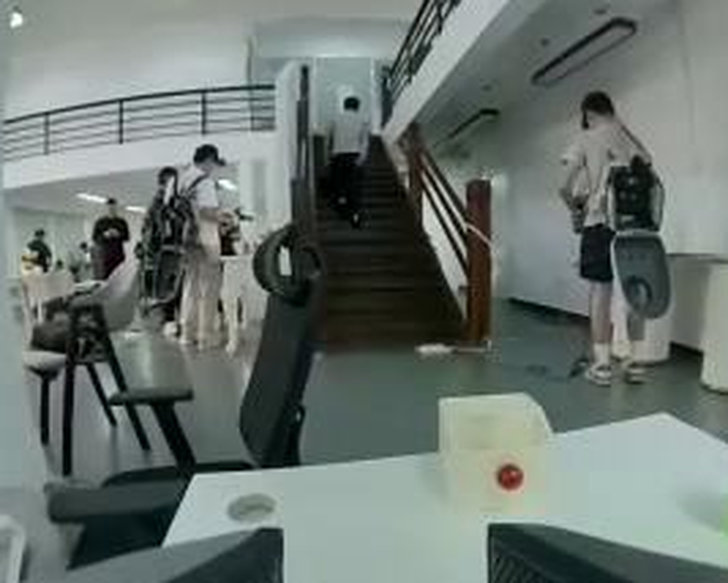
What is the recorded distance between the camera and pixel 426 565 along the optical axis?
13.93 inches

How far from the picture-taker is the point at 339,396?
2.225 metres

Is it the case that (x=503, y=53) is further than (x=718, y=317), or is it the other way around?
(x=503, y=53)

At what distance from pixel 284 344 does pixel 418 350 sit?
231.6 centimetres

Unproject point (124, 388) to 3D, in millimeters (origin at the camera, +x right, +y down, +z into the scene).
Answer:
(-920, 357, 1421)

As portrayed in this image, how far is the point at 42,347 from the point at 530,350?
117.05 inches

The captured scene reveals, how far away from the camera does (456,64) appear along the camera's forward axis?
10.687 feet

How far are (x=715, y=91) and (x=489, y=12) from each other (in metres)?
1.587

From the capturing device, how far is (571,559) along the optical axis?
0.198 ft

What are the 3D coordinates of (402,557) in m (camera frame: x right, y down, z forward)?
(0.038, 0.271, 0.368)

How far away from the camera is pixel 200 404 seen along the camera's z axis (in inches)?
83.94

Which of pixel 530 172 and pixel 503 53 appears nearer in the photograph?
pixel 503 53

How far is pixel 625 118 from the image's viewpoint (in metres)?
2.874

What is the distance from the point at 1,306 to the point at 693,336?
3.637m

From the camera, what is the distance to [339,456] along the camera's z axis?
1565 millimetres

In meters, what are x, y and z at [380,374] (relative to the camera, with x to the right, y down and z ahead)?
(0.103, 0.525, 2.551)

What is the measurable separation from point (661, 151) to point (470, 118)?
252.9cm

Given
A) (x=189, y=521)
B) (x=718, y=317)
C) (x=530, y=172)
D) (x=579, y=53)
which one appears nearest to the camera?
(x=189, y=521)

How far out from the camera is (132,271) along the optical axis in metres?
1.646

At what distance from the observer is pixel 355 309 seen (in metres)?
3.492

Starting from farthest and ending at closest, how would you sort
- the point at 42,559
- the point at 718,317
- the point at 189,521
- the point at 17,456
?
the point at 718,317 → the point at 17,456 → the point at 42,559 → the point at 189,521

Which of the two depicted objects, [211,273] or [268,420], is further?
[211,273]

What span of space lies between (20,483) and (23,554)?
0.666 meters
